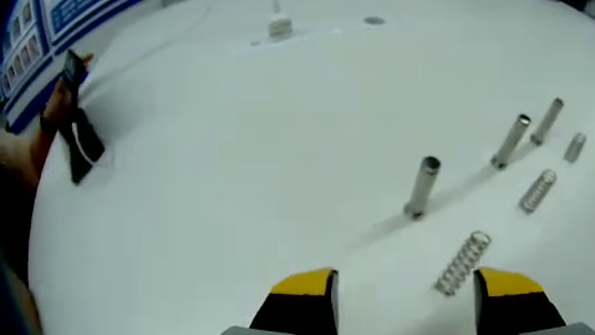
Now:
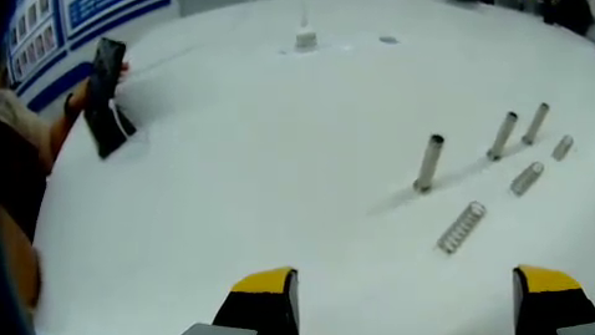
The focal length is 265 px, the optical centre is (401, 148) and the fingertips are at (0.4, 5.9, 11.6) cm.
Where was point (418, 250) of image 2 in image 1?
[412, 294]
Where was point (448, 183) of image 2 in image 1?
[446, 203]
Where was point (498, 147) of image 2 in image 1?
[505, 154]
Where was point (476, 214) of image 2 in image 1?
[480, 246]
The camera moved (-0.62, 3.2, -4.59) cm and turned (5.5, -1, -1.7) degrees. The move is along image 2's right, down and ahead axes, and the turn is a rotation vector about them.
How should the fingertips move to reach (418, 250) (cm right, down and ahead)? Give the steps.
In image 1: (412, 294)
Lens distortion: too large to triangulate
Depth ≈ 19.1 cm
Right of the camera ≈ 1.4 cm
Down from the camera ≈ 7.8 cm
Offset = (right, down, depth) − fingertips = (1.4, 7.8, 19.1) − (0.4, 5.9, 11.6) = (1.0, 1.9, 7.5) cm
Is that point where the fingertips would close? no
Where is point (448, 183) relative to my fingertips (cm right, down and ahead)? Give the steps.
In image 1: (446, 203)
Lens distortion: small
Without the rotation = (446, 203) rotated by (-5.5, 1, 1.7) degrees = (450, 232)
Parallax in y = 232 − 183 = 49 px
Pixels from centre = 232 − 148 = 84 px
Depth = (focal length × move down − pixels from centre × move ahead) / parallax = (265 × 3.2 − 84 × (-4.59)) / 49 = (848 − (-385.56)) / 49 = 1233.56 / 49 = 25.2 cm
Right of the camera ≈ 4.6 cm
Down from the camera ≈ 3.4 cm
Offset = (right, down, depth) − fingertips = (4.6, 3.4, 25.2) − (0.4, 5.9, 11.6) = (4.2, -2.5, 13.6) cm
Is that point where the fingertips would close? no
